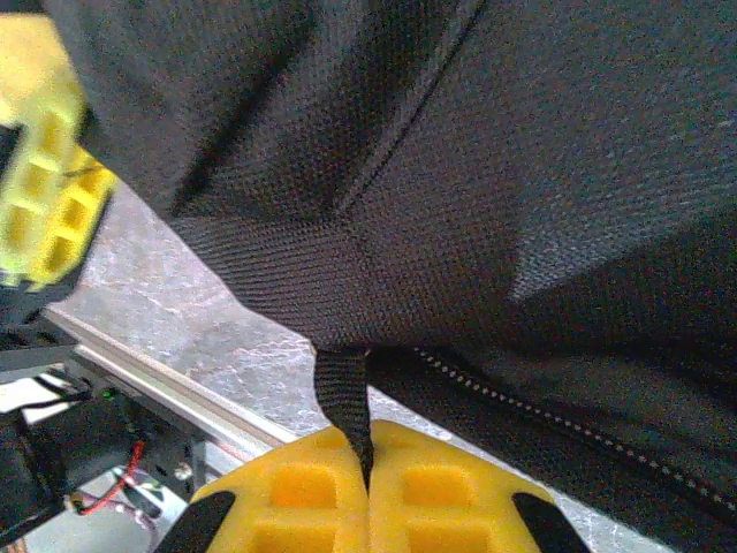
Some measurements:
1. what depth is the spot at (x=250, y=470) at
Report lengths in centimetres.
6.9 cm
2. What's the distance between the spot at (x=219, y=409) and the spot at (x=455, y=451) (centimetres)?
29.0 cm
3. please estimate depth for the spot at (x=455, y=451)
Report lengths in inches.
3.0 in
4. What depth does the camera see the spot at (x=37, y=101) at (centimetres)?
10.4 cm
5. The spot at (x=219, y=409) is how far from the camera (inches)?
12.9 in
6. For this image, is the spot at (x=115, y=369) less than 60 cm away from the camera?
yes
